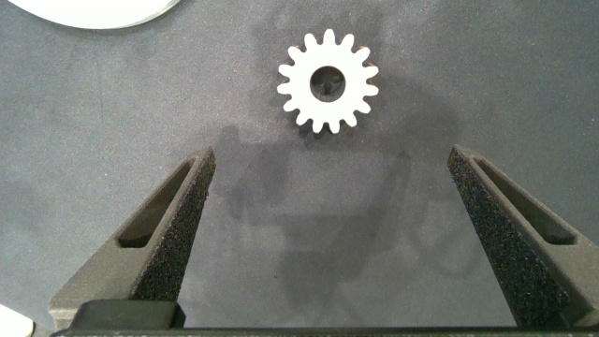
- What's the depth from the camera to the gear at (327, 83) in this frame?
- 15.0 cm
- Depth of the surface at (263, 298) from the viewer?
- 21.2 cm
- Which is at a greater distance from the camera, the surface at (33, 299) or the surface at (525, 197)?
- The surface at (33, 299)
